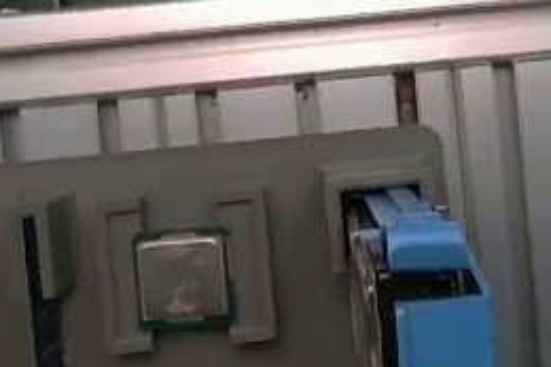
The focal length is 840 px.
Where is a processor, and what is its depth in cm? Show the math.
Pixel: (181, 278)
Edges: (179, 231), (186, 327)
Apparent size = sqrt((186 - 179)**2 + (327 - 231)**2) = 96 px
Physical size ~ 3.6 cm
Depth = focal length * physical size / apparent size = 840 * 3.6 / 96 = 31.5 cm
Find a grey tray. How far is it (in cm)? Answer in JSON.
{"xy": [304, 189], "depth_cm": 32.6}
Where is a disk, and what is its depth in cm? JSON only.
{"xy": [429, 308], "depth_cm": 17.7}
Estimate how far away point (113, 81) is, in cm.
33.5
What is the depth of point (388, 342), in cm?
17.9
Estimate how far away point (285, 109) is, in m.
0.34
